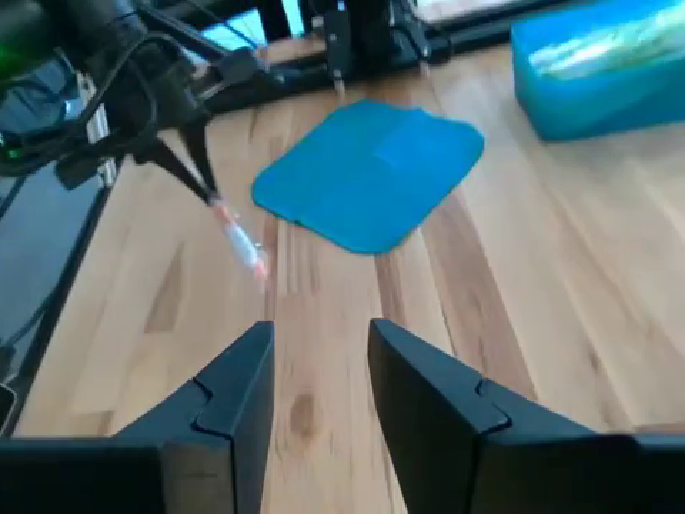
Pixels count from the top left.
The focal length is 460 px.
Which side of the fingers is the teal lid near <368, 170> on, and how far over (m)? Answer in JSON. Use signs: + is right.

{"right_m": 0.074}

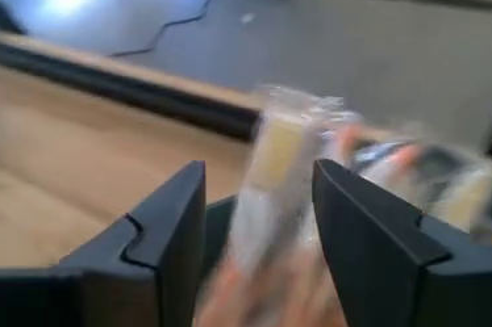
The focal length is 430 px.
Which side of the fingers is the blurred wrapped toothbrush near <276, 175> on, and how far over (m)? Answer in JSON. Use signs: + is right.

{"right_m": 0.013}

